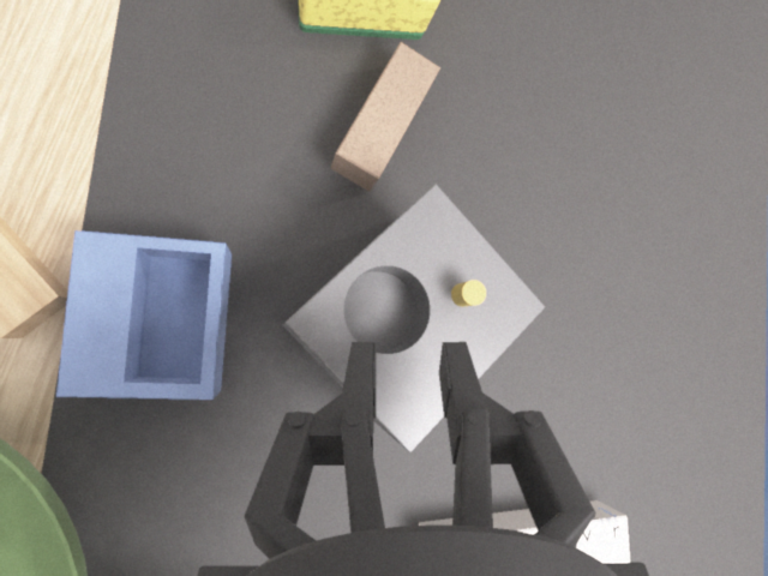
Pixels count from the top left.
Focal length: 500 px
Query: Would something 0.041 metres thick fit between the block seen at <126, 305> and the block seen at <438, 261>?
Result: no
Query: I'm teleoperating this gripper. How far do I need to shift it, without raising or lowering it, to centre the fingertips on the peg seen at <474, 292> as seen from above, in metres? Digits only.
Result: 0.040
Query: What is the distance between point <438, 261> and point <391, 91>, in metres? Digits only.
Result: 0.100
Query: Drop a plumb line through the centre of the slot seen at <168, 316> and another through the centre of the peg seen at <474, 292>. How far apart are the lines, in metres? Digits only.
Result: 0.118
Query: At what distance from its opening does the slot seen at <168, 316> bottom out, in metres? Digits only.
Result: 0.024
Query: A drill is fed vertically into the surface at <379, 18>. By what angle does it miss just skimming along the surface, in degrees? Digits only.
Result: 0
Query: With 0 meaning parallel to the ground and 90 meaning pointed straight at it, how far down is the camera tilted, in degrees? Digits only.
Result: 76
